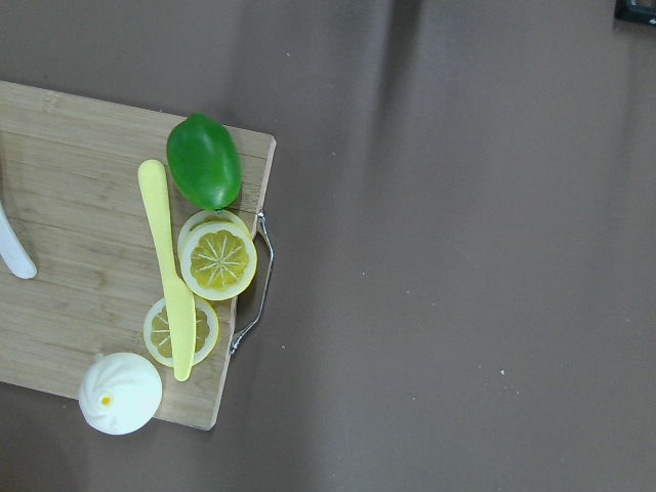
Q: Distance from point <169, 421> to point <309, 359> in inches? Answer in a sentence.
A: Point <169, 421> lies at a distance from point <309, 359> of about 4.9 inches.
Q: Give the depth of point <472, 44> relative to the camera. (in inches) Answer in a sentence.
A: The estimated depth of point <472, 44> from the camera is 15.4 inches.
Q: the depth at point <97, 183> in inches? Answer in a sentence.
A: Judging by eye, point <97, 183> is 15.0 inches from the camera.
